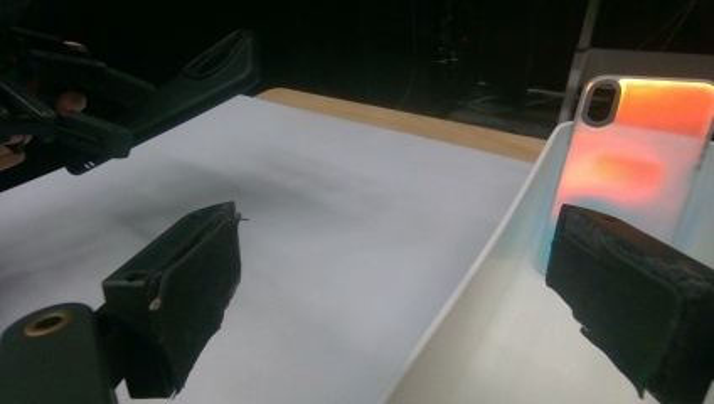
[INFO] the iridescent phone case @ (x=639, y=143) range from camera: 9.5 inches
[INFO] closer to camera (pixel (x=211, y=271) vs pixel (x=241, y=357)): pixel (x=211, y=271)
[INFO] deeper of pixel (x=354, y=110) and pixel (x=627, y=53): pixel (x=627, y=53)
